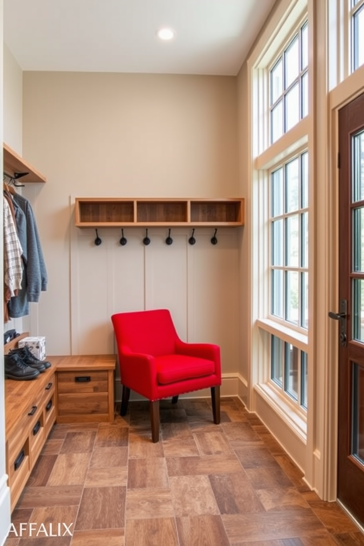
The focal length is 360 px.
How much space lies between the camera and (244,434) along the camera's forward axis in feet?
8.87

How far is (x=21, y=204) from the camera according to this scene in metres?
2.76

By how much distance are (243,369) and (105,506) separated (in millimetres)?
1740

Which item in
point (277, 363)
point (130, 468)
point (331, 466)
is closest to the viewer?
point (331, 466)

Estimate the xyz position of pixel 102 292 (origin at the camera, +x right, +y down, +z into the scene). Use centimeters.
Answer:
(-73, 18, 334)

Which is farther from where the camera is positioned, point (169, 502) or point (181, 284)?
point (181, 284)

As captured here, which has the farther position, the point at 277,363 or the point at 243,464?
the point at 277,363

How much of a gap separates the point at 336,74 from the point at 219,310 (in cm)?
217

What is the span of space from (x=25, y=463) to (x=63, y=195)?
218 centimetres

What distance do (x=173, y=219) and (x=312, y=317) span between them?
1.73 metres

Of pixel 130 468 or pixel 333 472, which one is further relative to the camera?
pixel 130 468

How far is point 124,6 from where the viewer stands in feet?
8.09

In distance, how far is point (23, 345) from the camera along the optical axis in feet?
9.51

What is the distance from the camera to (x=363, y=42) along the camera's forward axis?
1.75 m

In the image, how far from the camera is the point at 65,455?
2430 mm

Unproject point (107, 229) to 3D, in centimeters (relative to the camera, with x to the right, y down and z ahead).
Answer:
(-68, -40, 331)

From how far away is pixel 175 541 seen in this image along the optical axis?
5.45 ft

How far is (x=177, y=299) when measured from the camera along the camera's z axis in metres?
3.43

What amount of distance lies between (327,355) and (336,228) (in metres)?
0.65

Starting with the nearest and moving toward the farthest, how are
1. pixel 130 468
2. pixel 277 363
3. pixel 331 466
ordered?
pixel 331 466 < pixel 130 468 < pixel 277 363

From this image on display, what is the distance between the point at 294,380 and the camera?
2635mm

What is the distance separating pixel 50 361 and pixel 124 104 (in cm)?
238

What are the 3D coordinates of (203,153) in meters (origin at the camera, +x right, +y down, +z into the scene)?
(0.20, -1.13, 3.43)
